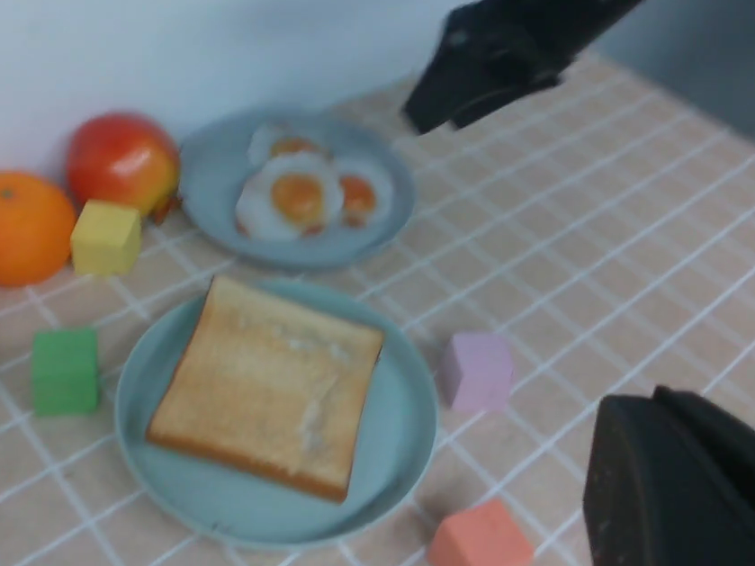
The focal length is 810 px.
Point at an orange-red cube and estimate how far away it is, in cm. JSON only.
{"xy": [462, 535], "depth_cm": 40.6}
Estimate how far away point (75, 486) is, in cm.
43.3
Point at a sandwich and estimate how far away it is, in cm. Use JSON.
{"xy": [263, 402], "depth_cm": 45.8}
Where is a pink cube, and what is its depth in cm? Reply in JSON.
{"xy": [475, 378], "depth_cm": 49.4}
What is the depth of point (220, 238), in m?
0.575
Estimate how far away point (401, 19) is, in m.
0.747
